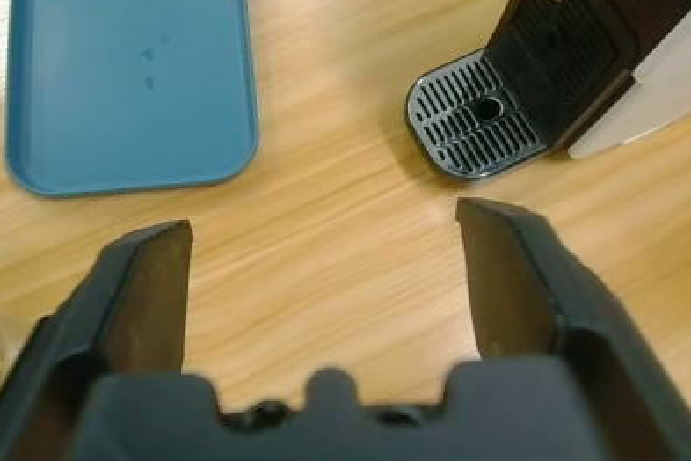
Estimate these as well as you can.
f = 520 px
Input: If the image centre were the origin and the x-axis pointed left, would the grate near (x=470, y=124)'s x value be positive or negative?
Output: Negative.
Input: Claim one: the blue tray near (x=129, y=62) is longer than the grate. Claim two: the blue tray near (x=129, y=62) is shorter than the grate. Which one can be rejected, claim one or claim two?
Output: Claim two.
Input: Is it true that the blue tray near (x=129, y=62) is anywhere but the left half of the image?
Output: No.
